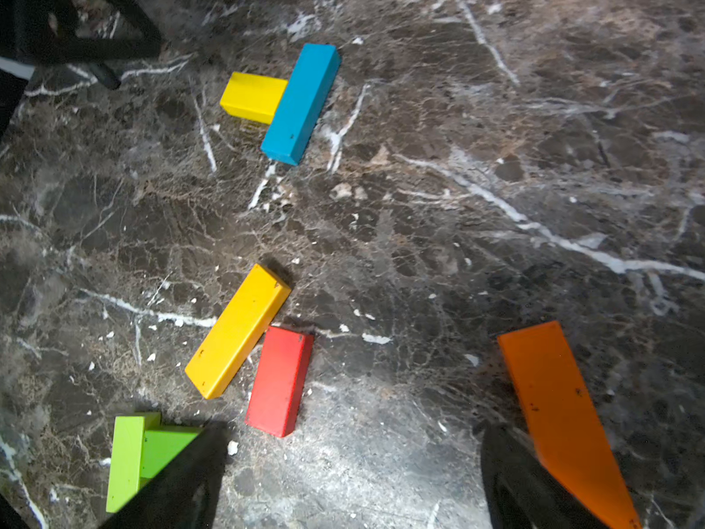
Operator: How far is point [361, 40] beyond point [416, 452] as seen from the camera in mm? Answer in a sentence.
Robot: The front-to-back separation from point [416, 452] back to point [361, 40] is 75 mm.
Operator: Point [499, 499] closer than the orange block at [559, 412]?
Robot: yep
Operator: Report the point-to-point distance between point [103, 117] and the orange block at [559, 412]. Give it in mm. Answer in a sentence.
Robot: In the real scene, point [103, 117] and the orange block at [559, 412] are separated by 472 mm, point to point.
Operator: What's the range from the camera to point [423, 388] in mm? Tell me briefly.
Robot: Point [423, 388] is at a depth of 177 mm.
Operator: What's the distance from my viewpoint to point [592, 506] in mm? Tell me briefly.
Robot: Measured from the camera, point [592, 506] is 134 mm away.
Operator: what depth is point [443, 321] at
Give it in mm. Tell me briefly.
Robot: The camera is separated from point [443, 321] by 182 mm.
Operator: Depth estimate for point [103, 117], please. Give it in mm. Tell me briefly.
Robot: Point [103, 117] is at a depth of 326 mm.
